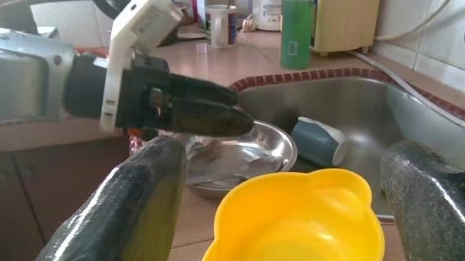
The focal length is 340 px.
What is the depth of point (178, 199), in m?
0.093
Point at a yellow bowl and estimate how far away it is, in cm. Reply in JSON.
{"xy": [293, 258], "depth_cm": 24.8}
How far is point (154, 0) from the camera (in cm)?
23.3
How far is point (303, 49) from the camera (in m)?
0.691
